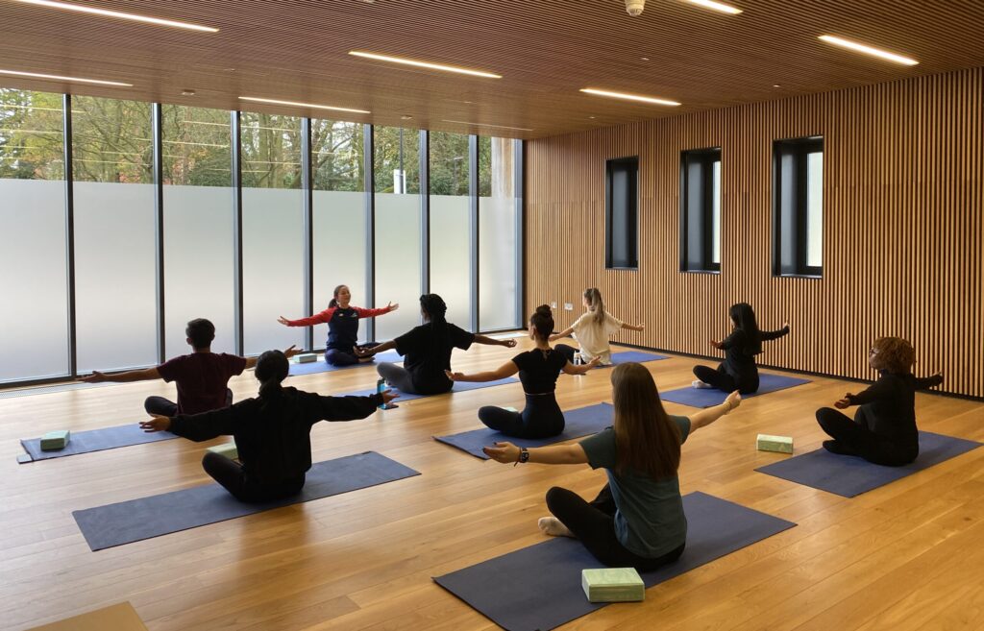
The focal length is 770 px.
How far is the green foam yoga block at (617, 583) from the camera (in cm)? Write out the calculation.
Opposite edges: (581, 586), (644, 585)
Actual size ≈ 24.5 cm
Size in pixels = √((644 − 581)² + (586 − 585)²) = 63 px
Depth = focal length × actual size ÷ size in pixels = 770 × 24.5 ÷ 63 = 299.4 cm
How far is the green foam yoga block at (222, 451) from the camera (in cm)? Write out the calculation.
Opposite edges: (209, 447), (238, 458)
Actual size ≈ 19.2 cm
Size in pixels = √((238 − 209)² + (458 − 447)²) = 31 px
Depth = focal length × actual size ÷ size in pixels = 770 × 19.2 ÷ 31 = 476.9 cm
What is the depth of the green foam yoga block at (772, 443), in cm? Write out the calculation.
Opposite edges: (756, 442), (793, 445)
Actual size ≈ 25.2 cm
Size in pixels = √((793 − 756)² + (445 − 442)²) = 37 px
Depth = focal length × actual size ÷ size in pixels = 770 × 25.2 ÷ 37 = 524.4 cm
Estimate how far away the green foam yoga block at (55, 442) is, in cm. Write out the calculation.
Opposite edges: (39, 443), (69, 439)
Actual size ≈ 20.7 cm
Size in pixels = √((69 − 39)² + (443 − 439)²) = 30 px
Depth = focal length × actual size ÷ size in pixels = 770 × 20.7 ÷ 30 = 531.3 cm
